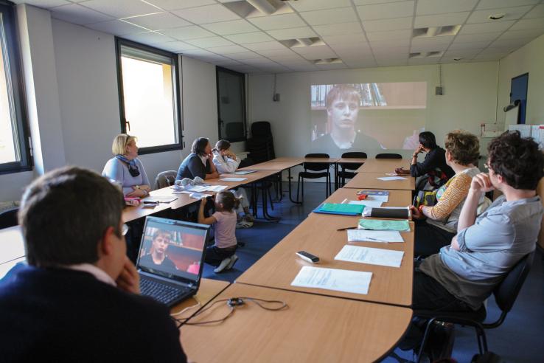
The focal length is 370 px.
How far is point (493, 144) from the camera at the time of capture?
1793 millimetres

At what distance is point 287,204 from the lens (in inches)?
256

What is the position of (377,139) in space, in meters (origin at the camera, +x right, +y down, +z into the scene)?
(2.37, -0.94, 8.46)

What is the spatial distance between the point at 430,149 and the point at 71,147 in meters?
4.24

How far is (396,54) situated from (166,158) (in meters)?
4.41

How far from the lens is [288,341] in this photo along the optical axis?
1.16m

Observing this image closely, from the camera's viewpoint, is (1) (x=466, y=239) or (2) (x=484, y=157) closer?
(1) (x=466, y=239)

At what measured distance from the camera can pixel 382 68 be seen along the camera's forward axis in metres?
8.16

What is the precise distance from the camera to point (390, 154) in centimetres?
715

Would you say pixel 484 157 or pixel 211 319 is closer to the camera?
pixel 211 319

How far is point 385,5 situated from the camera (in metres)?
3.92

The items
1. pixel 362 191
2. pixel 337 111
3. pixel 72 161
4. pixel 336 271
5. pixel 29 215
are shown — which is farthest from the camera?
pixel 337 111

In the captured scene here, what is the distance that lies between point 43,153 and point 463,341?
13.9ft

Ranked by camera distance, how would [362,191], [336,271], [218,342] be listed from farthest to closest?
[362,191] > [336,271] > [218,342]

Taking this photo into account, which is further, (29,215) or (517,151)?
(517,151)

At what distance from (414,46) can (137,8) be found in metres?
4.26

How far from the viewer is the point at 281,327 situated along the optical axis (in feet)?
4.05

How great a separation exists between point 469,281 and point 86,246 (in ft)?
5.63

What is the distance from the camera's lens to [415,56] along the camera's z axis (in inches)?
274

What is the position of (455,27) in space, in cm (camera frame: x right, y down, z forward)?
(248, -208, 508)

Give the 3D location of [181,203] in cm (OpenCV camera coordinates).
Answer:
(-82, 20, 342)

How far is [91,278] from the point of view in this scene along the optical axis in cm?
75

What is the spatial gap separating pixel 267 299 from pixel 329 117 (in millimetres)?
7657
